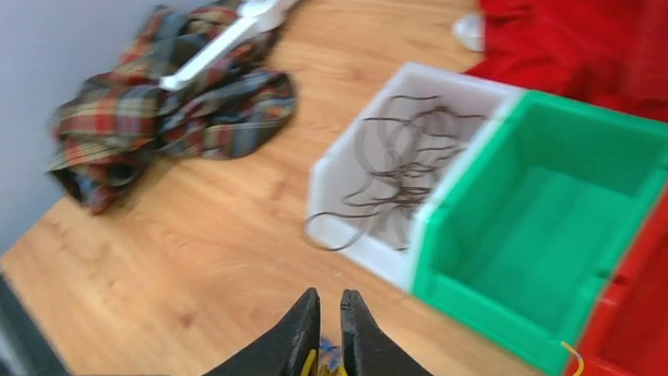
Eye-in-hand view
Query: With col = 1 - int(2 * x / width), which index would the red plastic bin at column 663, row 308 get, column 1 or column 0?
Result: Column 0
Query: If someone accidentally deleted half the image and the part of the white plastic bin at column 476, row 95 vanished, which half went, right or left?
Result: Right
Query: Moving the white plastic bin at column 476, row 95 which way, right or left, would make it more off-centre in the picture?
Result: Right
